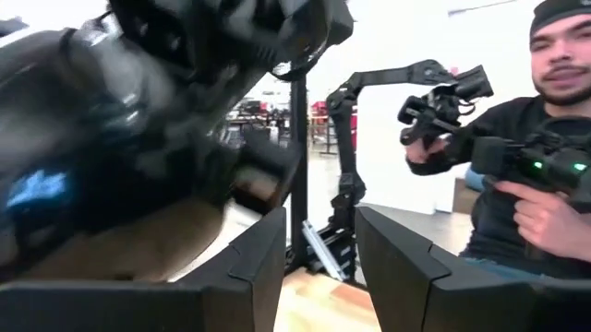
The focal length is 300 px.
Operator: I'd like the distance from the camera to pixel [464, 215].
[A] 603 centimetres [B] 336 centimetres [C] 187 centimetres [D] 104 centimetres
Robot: B
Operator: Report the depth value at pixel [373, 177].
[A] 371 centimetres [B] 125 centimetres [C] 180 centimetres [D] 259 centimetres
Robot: A
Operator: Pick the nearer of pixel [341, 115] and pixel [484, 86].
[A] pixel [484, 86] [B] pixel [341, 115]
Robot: A
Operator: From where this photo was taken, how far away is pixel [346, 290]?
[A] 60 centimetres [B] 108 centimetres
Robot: A
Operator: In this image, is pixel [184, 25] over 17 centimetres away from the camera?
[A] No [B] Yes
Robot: A
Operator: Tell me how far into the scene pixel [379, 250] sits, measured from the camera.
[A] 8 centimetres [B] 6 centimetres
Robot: A
